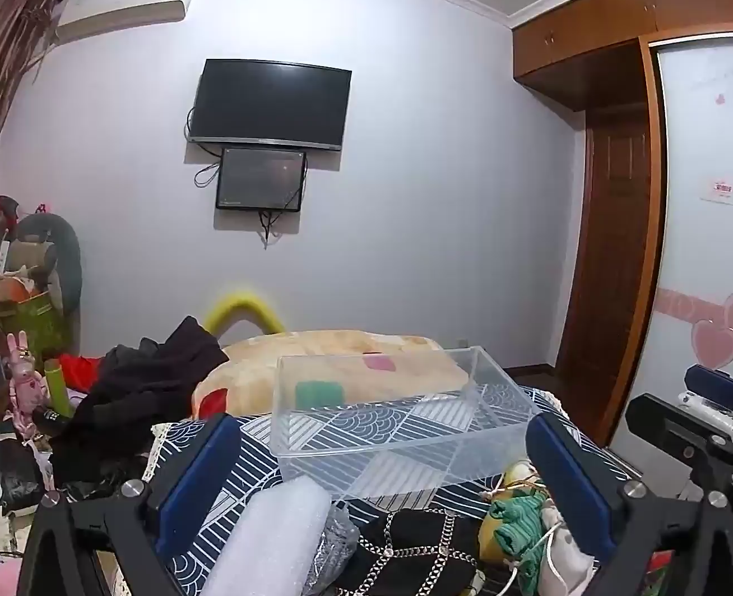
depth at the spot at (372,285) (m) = 1.79
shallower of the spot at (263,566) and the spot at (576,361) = spot at (263,566)
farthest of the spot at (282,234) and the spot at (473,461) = spot at (282,234)
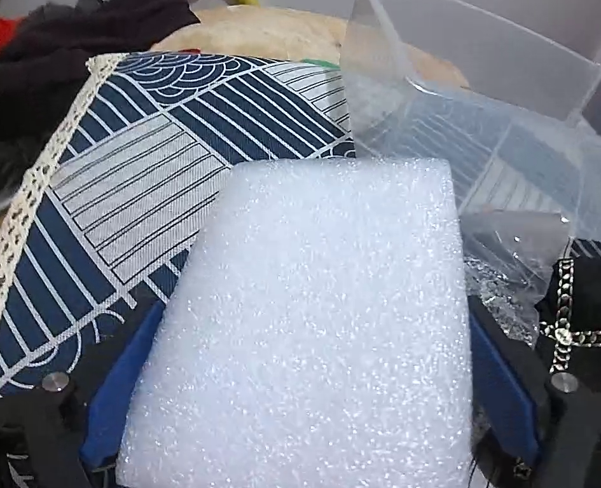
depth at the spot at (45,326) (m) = 0.11
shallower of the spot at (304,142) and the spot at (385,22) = spot at (385,22)
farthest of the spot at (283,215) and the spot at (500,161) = spot at (500,161)
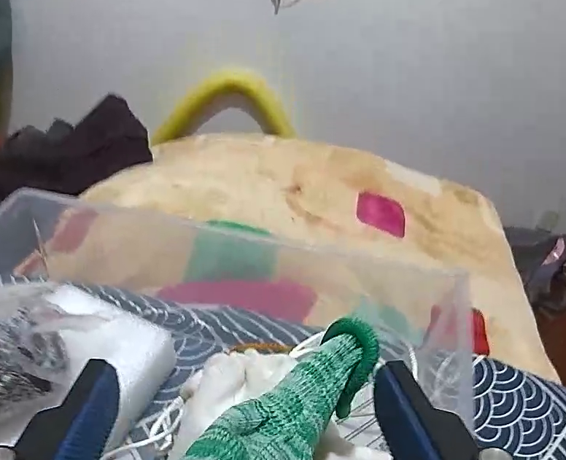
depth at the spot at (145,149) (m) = 0.82
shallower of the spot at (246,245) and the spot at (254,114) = spot at (246,245)
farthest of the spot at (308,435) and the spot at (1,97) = spot at (1,97)
